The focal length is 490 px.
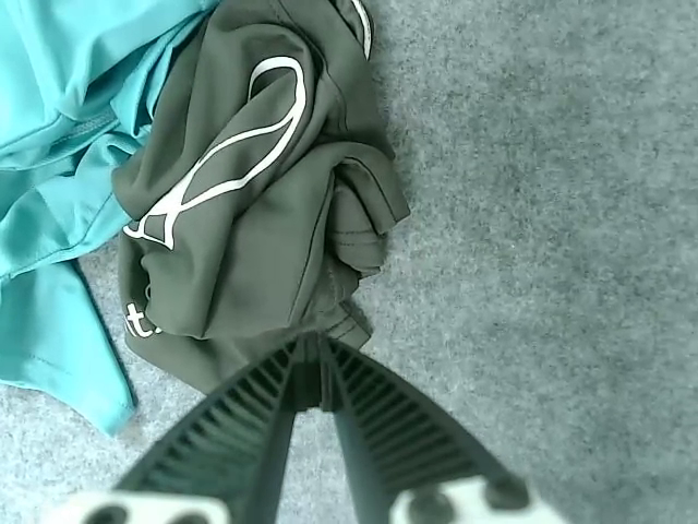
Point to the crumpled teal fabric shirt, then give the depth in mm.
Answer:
(55, 165), 220 mm

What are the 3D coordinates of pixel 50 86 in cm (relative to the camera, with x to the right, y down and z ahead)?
(-11.0, -6.5, 18.9)

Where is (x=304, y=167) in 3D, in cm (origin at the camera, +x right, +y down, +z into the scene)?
(-1.4, -3.5, 19.1)

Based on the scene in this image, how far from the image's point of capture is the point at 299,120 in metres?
0.19

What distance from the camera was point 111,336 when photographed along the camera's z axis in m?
0.24

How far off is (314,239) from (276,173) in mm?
30

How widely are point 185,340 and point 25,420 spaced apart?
10.8 centimetres

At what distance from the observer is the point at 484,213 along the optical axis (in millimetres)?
228

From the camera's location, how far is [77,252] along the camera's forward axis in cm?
22.4

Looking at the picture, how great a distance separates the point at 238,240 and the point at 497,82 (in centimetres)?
13.0

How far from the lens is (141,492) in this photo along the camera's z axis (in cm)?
7.9

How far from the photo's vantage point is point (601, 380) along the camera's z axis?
245mm

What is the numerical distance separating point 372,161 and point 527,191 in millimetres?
76

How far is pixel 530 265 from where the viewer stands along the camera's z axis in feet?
0.76

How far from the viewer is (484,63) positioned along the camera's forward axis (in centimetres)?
21.4
